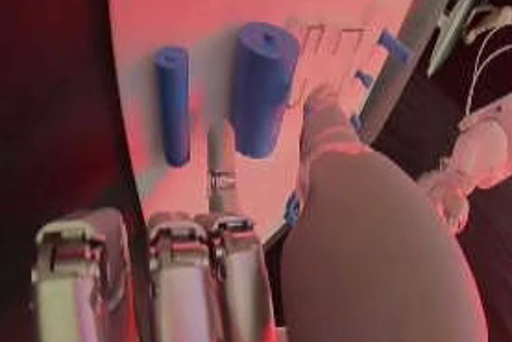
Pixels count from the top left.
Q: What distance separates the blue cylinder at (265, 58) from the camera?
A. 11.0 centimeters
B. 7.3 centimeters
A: A. 11.0 centimeters
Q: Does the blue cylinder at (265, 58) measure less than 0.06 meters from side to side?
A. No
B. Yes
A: B. Yes
